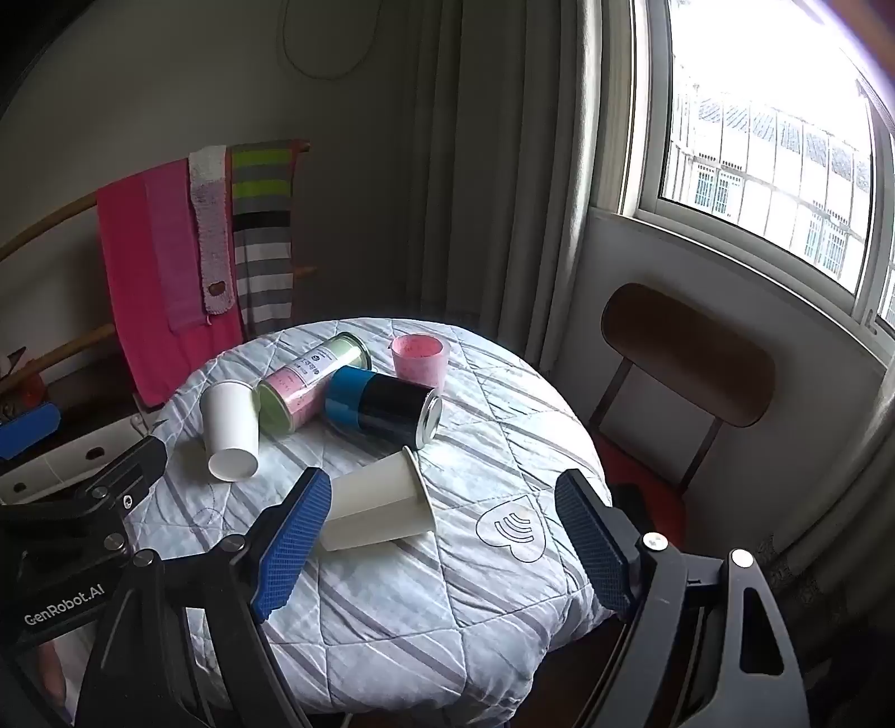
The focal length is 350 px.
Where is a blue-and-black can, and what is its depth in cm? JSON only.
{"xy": [396, 410], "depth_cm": 33.5}
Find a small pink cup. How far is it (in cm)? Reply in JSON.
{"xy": [420, 355], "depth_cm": 41.6}
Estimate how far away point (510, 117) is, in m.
0.734
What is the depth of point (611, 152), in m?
0.658
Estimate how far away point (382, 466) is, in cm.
25.4
